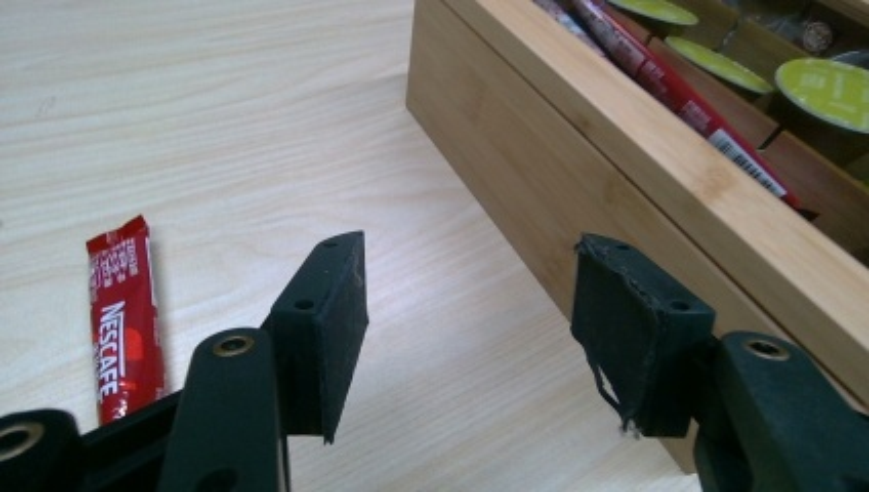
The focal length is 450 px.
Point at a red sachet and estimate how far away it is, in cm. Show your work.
Position in the image: (126, 314)
Edges: (90, 322), (156, 316)
Size in pixels = sqrt((156 - 90)^2 + (322 - 316)^2) = 66 px
True size: about 2.3 cm
Distance from the camera = focal length * true size / size in pixels = 450 * 2.3 / 66 = 15.7 cm
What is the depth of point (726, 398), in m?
0.063
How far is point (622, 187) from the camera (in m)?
0.145
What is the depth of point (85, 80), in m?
0.252
